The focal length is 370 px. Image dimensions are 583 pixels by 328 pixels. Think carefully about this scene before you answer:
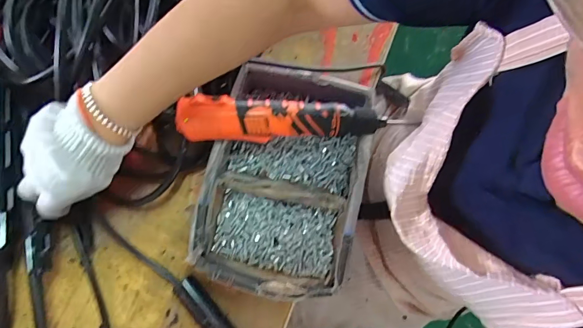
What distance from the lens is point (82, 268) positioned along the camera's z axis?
44.5 cm

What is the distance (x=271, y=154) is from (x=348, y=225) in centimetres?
13.5

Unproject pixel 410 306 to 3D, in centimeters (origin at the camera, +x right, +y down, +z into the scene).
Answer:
(17.5, 21.1, 54.3)

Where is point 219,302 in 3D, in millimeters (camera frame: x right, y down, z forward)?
(-84, 163, 433)

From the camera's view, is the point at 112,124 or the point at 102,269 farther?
the point at 102,269

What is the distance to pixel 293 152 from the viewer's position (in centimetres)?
47.6

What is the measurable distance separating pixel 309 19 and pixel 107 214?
334mm

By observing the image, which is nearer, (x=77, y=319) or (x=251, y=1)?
(x=251, y=1)

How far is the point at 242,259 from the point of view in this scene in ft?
1.416

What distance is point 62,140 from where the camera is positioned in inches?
12.88

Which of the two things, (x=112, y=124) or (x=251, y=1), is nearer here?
(x=251, y=1)

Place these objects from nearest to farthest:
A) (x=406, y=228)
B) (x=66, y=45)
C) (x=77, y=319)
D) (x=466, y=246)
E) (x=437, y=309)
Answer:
(x=466, y=246), (x=406, y=228), (x=66, y=45), (x=77, y=319), (x=437, y=309)

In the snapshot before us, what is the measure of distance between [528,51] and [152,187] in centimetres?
40.9

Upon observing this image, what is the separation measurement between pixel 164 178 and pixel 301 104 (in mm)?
198

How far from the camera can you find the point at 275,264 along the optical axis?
43.0cm

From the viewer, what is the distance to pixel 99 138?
32.3 cm

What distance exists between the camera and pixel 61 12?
36.3 centimetres

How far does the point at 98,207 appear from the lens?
0.446 m

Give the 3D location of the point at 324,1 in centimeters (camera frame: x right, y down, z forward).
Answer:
(2.7, -12.9, 29.3)

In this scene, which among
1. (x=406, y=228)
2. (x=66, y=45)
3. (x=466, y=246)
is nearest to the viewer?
(x=466, y=246)

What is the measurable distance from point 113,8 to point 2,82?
0.151 metres

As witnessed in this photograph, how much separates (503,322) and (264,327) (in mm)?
257

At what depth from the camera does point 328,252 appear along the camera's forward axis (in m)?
0.435
